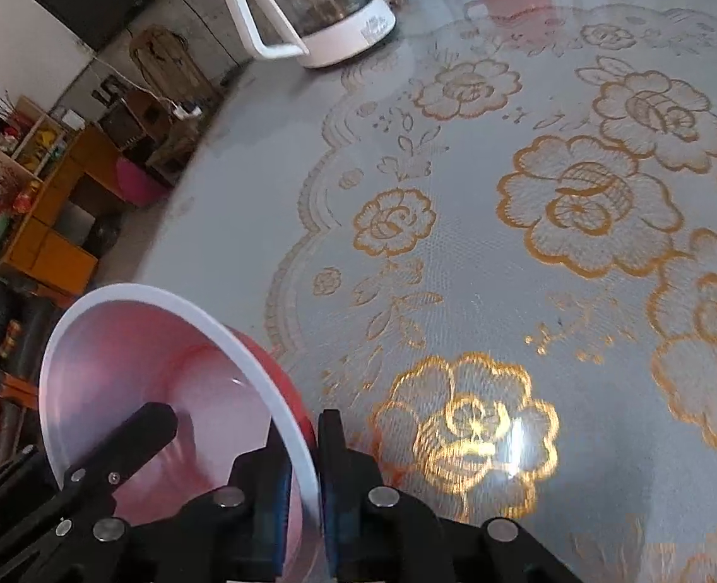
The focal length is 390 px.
So how far away from us is the spot at (33, 173) in this picture?
=> about 199.5 cm
Depth reading at the spot at (364, 102)?
=> about 33.4 cm
Distance of the spot at (130, 112) from the lens?
=> about 187.9 cm
in the picture how much farther away the spot at (375, 114) is than the spot at (586, 537)
=> about 19.8 cm
So how far away from us is the spot at (471, 251) in this picture?
=> about 21.1 cm
